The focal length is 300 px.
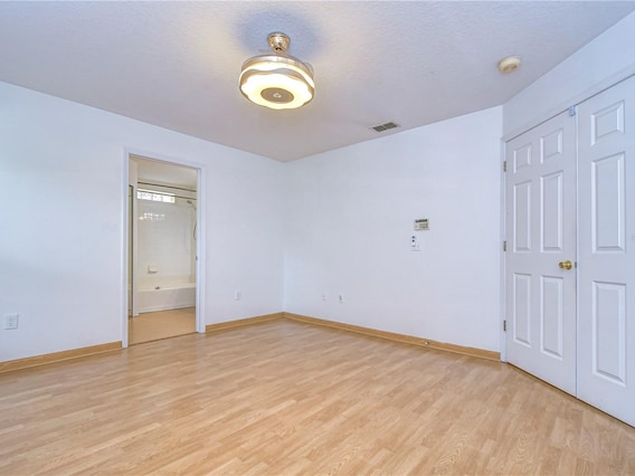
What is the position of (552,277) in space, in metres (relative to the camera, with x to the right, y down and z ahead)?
(1.89, 0.32, 2.47)

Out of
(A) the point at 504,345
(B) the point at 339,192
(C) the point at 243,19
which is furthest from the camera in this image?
(B) the point at 339,192

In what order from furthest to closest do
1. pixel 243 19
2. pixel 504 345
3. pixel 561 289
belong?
pixel 504 345 → pixel 561 289 → pixel 243 19

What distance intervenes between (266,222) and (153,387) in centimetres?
298

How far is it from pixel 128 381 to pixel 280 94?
8.40ft

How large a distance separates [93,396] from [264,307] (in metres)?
2.75

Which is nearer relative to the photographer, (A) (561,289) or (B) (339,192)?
(A) (561,289)

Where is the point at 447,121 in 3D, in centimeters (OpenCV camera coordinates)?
(145, -130, 341)

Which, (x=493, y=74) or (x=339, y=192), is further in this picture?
(x=339, y=192)

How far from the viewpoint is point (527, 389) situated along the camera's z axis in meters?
2.38

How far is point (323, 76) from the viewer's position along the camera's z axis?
2.55 metres

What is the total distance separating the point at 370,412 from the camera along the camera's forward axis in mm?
2002

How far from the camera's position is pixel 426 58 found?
7.61 feet

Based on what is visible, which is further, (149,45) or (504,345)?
(504,345)

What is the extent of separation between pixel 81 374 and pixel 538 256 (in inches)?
159

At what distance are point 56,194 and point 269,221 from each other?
8.93 feet

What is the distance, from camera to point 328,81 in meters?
2.62

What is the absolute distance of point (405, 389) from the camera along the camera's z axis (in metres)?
2.36

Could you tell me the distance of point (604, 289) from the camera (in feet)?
6.78

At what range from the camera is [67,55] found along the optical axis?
7.50 feet

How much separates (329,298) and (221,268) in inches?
63.7

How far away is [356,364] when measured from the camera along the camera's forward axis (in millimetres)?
2891

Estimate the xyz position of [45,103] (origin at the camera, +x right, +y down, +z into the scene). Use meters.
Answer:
(-2.63, -1.30, 2.90)
